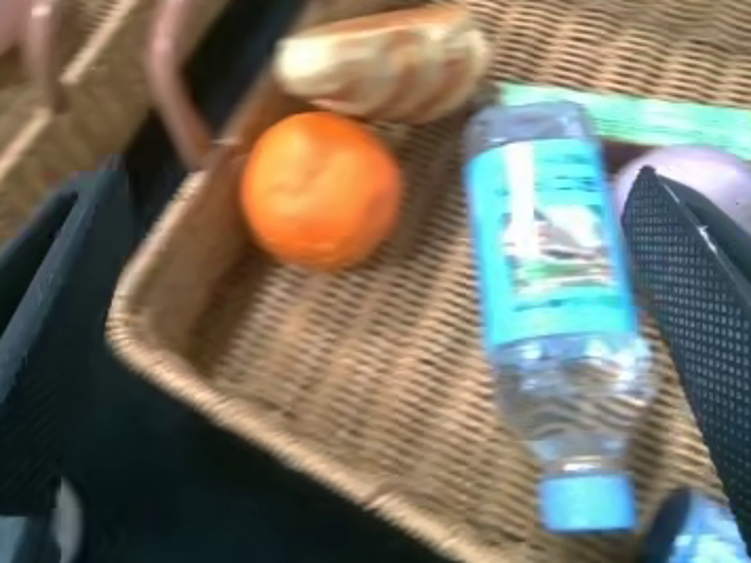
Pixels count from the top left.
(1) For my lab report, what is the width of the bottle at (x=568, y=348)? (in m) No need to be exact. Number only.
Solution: 0.06
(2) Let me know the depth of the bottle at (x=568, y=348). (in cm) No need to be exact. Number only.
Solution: 25
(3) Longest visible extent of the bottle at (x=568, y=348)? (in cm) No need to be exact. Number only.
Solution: 17
